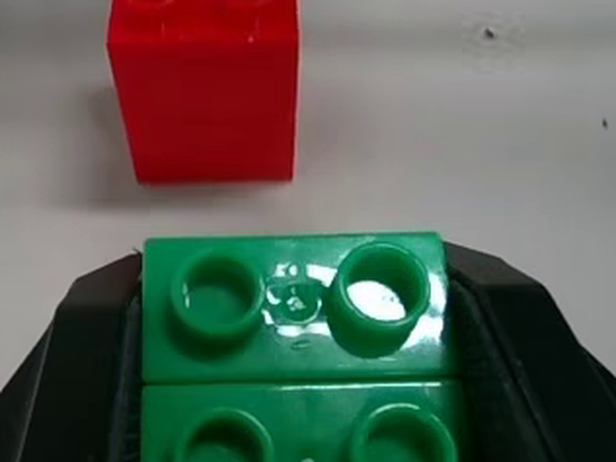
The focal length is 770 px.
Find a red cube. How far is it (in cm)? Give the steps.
Position in the image: (205, 0)
Endpoints: (108, 49), (297, 45)
Size in the image = sqrt((297 - 108)^2 + (49 - 45)^2) = 189 px
Physical size ≈ 2.9 cm
Depth = focal length * physical size / size in the image = 770 * 2.9 / 189 = 11.8 cm
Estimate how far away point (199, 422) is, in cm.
7.5
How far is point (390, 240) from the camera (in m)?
0.085
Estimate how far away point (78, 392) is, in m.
0.069
